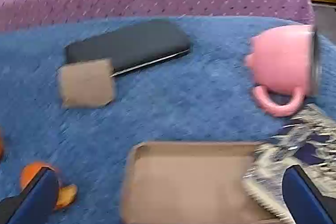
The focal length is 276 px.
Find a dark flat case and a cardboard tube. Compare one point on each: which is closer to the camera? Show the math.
Dark flat case: at (129, 46), depth ≈ 34.1 cm
Cardboard tube: at (87, 81), depth ≈ 27.1 cm
Depths: 27.1 < 34.1
Answer: cardboard tube
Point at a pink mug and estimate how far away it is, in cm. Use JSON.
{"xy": [284, 68], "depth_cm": 25.3}
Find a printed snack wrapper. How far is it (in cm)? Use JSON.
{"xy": [324, 162], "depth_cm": 18.3}
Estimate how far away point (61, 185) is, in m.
0.194
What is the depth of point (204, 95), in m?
0.286
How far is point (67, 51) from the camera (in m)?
0.332
